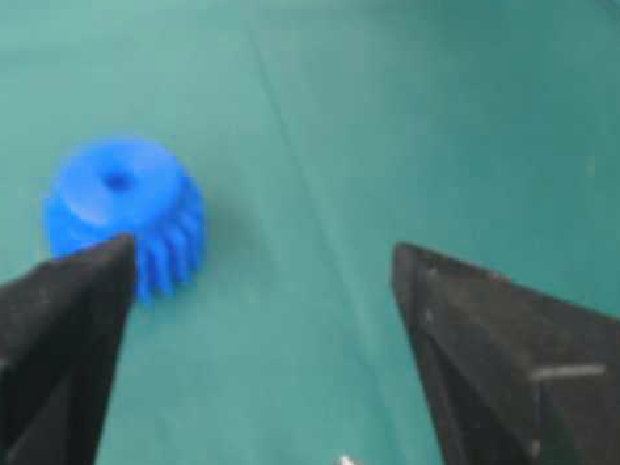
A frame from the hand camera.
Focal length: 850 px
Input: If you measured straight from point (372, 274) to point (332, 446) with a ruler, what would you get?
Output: My estimate is 84 mm.
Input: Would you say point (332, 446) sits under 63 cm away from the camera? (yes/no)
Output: Yes
